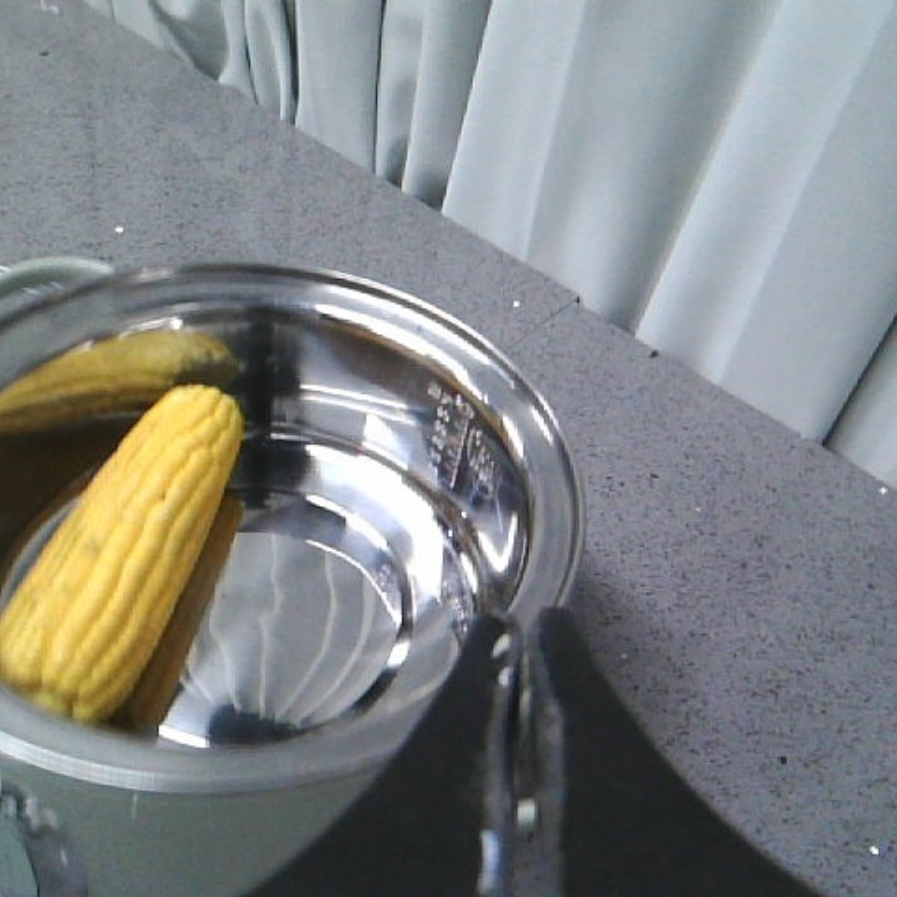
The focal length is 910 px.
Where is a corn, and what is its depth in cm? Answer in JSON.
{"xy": [71, 643], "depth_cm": 29.6}
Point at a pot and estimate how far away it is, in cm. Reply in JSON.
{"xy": [408, 490], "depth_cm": 43.0}
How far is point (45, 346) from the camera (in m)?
0.348
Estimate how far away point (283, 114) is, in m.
0.777
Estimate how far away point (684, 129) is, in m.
0.574
